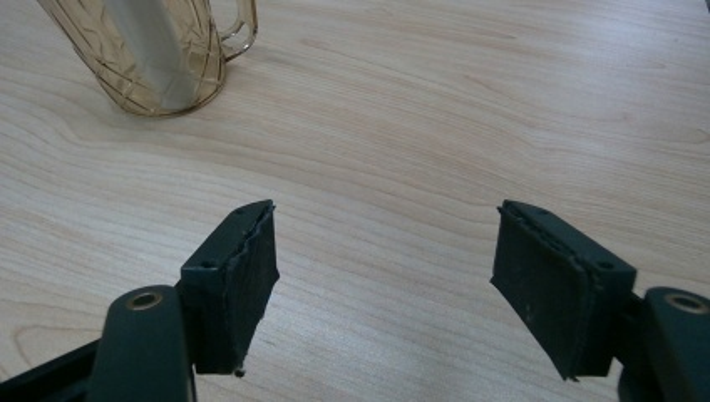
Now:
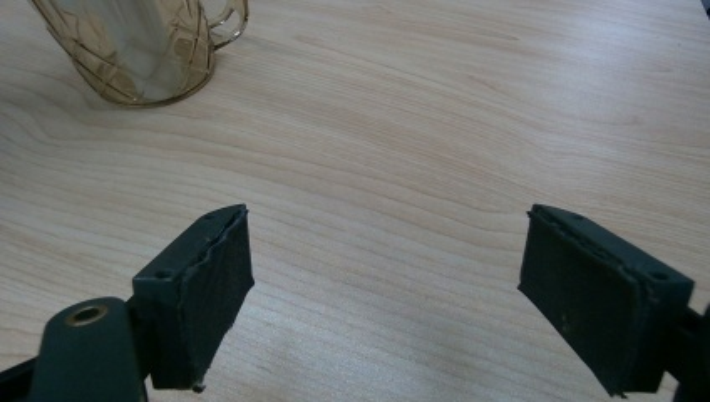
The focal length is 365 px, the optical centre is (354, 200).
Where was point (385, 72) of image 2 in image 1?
[385, 74]
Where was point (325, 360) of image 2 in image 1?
[323, 337]
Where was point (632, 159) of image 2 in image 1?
[618, 155]
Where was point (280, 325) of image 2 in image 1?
[284, 306]
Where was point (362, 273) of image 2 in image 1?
[358, 261]
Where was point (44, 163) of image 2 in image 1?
[76, 162]
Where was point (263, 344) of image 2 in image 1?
[269, 322]
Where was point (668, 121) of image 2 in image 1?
[658, 117]
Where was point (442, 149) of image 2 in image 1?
[436, 147]
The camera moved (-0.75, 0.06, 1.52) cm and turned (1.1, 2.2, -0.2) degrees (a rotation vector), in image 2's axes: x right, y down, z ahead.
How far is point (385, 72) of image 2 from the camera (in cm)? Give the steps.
In image 1: (385, 74)
Lens distortion: small
Corrected for the turn = (385, 74) rotated by (-1.1, -2.2, 0.2) degrees = (371, 82)
Disparity in x = 371 − 385 = -14 px
Pixels from centre = 371 − 354 = 17 px
Depth = (focal length × move right − pixels from centre × move ahead) / disparity = (365 × (-0.75) − 17 × 1.52) / (-14) = (-273.75 − 25.84) / (-14) = -299.59 / (-14) = 21.4 cm
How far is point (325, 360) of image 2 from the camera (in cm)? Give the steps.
In image 1: (323, 337)
Lens distortion: small
Corrected for the turn = (323, 337) rotated by (-1.1, -2.2, 0.2) degrees = (308, 345)
Disparity in x = 308 − 325 = -17 px
Pixels from centre = 308 − 354 = -46 px
Depth = (focal length × move right − pixels from centre × move ahead) / disparity = (365 × (-0.75) − (-46) × 1.52) / (-17) = (-273.75 − (-69.92)) / (-17) = -203.83 / (-17) = 12.0 cm
